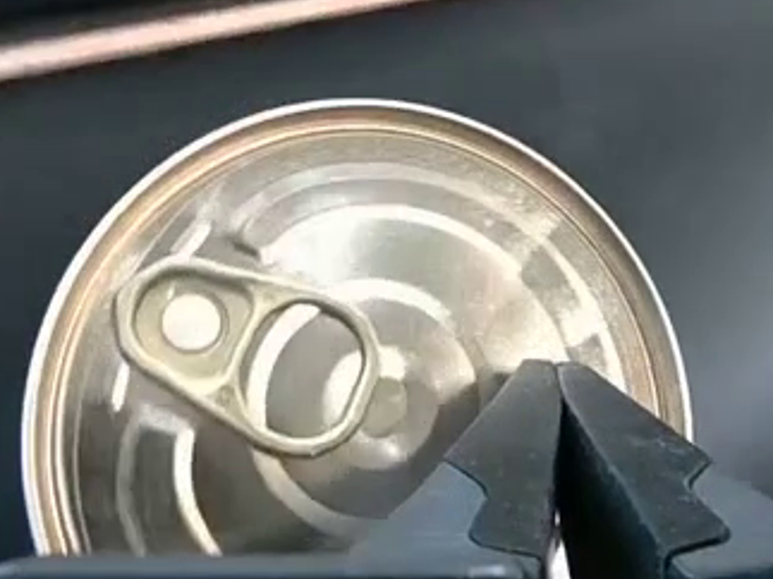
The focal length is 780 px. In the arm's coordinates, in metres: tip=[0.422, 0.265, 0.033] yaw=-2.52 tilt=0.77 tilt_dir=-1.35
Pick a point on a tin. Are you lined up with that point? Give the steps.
Tin: pixel (352, 357)
Going straight down, the gripper lands at: (466, 438)
Offset right in the picture ≈ -0.027 m
Offset up in the picture ≈ 0.007 m
Picture right, in the arm's axes = (cos(yaw), sin(yaw)) = (cos(-2.52), sin(-2.52)) = (-0.813, -0.582)
Picture up, in the arm's axes = (-sin(yaw), cos(yaw)) = (0.582, -0.813)
Move = offset right × picture right + offset up × picture up = -0.027 × (-0.813, -0.582) + 0.007 × (0.582, -0.813) = (0.026, 0.010) m
Goal = tip + move = (0.422, 0.265) + (0.026, 0.010) = (0.448, 0.275) m
Length of the move = √(0.026² + 0.010²) = 0.028 m
Lined up (within 0.02 m)? 0.028 ≥ 0.02, so no
